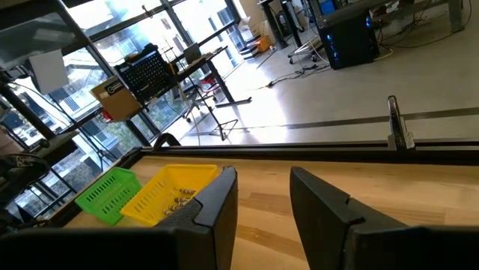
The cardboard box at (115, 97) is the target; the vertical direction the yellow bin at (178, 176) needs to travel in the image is up.
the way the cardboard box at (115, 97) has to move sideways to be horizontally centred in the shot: right.
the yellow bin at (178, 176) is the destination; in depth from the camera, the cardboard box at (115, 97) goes closer
